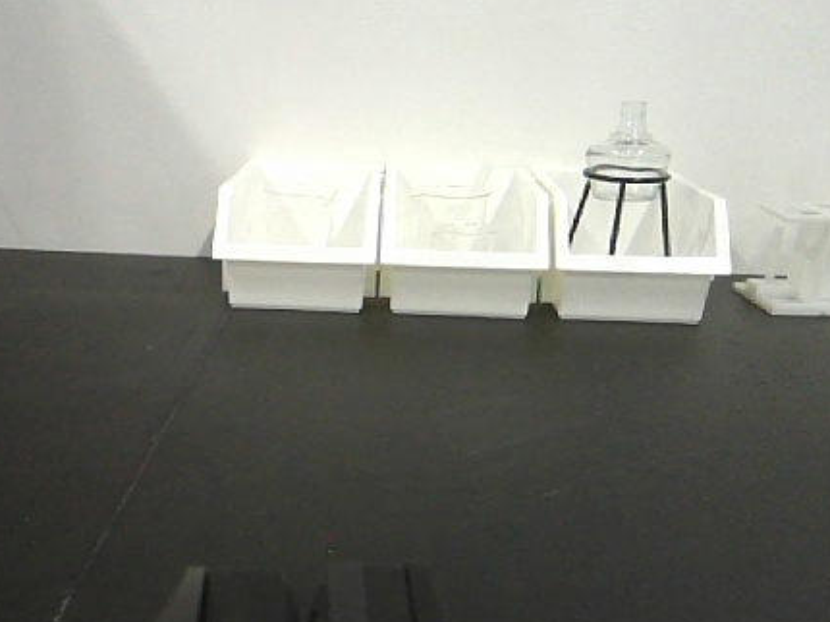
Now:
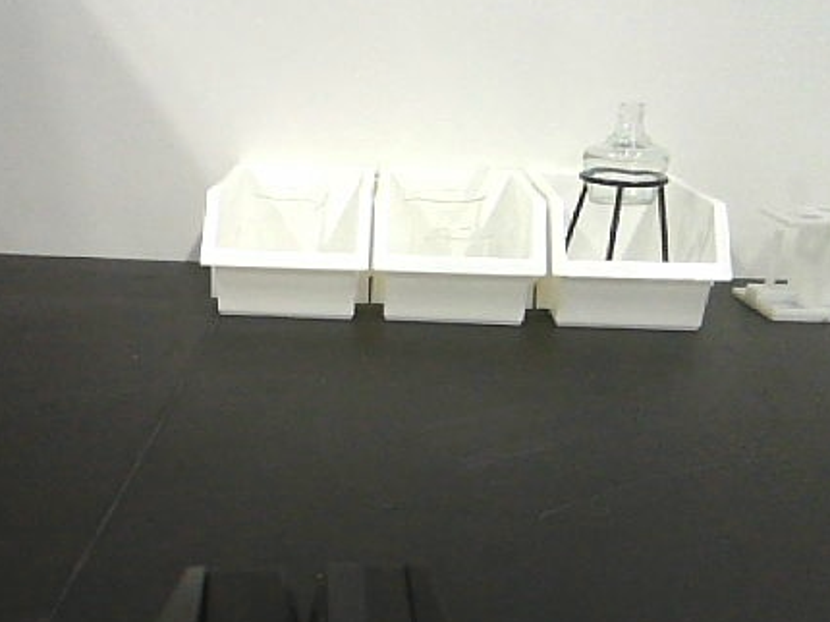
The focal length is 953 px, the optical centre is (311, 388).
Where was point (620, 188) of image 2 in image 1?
[623, 184]
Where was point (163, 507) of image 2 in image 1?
[179, 487]
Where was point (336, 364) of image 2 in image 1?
[345, 354]
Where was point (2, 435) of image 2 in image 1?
[23, 420]
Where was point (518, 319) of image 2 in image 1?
[522, 313]
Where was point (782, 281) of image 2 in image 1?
[782, 276]
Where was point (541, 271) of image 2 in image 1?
[544, 265]
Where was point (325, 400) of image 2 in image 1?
[334, 389]
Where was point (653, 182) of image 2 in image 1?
[655, 179]
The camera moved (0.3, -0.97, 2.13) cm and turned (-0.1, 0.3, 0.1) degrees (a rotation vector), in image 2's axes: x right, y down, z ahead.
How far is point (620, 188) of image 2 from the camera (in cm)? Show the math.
In image 1: (623, 184)
Lens distortion: small
With the camera's turn undone = (623, 184) rotated by (0.1, -0.3, -0.1) degrees = (617, 182)
Parallax in y = 182 - 188 = -6 px, too small to triangulate
Depth by eye: about 87.5 cm
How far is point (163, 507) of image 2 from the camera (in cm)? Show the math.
In image 1: (179, 487)
Lens distortion: small
With the camera's turn undone = (179, 487) rotated by (0.1, -0.3, -0.1) degrees = (174, 486)
Parallax in y = 486 - 507 = -21 px
Pixels from centre = 486 - 388 = 98 px
Depth = (focal length * move down - pixels from centre * move ahead) / parallax = (953 * (-0.97) - 98 * 2.13) / (-21) = (-924.41 - 208.74) / (-21) = -1133.15 / (-21) = 54.0 cm
